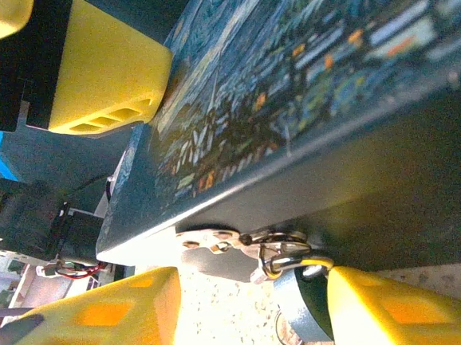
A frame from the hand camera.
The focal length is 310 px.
> Is the padlock @ 300,302's pixel x-coordinate less than half the image width?
No.
> After a horizontal flip (left swapped with right), which half of the image would the padlock @ 300,302 be in, left or right?
Left.
